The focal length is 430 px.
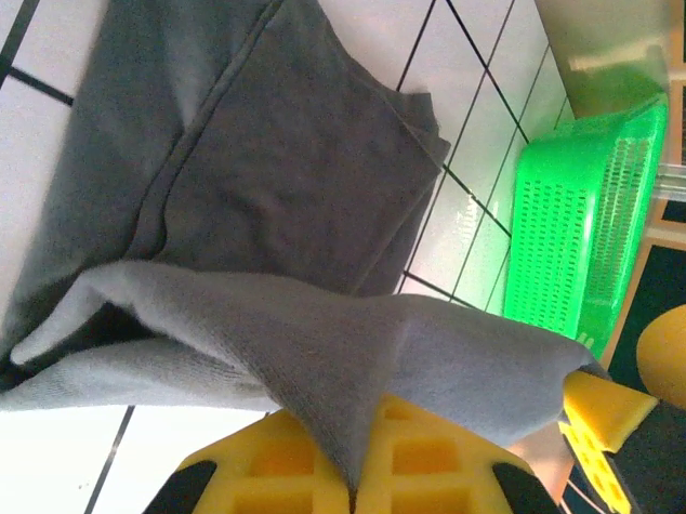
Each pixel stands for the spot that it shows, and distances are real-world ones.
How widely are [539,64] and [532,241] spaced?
0.632 feet

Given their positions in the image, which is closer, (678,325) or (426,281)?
(426,281)

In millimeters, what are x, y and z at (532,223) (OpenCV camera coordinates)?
(212, -37, 478)

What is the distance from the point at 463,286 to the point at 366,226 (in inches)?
7.56

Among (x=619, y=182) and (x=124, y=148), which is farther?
(x=619, y=182)

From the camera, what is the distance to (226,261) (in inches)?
9.34

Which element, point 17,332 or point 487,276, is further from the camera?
point 487,276

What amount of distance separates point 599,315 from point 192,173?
2.211 feet

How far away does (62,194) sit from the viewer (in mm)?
173

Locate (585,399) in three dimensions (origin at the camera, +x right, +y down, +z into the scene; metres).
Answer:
(0.118, 0.070, 0.207)

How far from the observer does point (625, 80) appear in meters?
0.507

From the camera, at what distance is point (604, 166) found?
0.399 m

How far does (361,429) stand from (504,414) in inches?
4.75

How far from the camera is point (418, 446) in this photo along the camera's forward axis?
71 millimetres

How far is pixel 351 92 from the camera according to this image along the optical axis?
0.275m

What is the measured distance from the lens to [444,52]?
1.096 feet

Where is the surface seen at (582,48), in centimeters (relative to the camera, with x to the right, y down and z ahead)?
(26.8, -23.3, 47.6)

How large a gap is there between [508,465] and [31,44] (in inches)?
7.82

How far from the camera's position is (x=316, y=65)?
0.249 meters

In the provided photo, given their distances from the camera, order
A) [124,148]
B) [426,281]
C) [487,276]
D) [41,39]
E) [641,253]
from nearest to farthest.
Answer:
1. [41,39]
2. [124,148]
3. [426,281]
4. [487,276]
5. [641,253]

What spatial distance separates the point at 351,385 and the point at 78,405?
0.535 feet

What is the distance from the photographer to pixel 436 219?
0.390 meters

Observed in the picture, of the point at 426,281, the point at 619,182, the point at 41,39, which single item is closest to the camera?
the point at 41,39
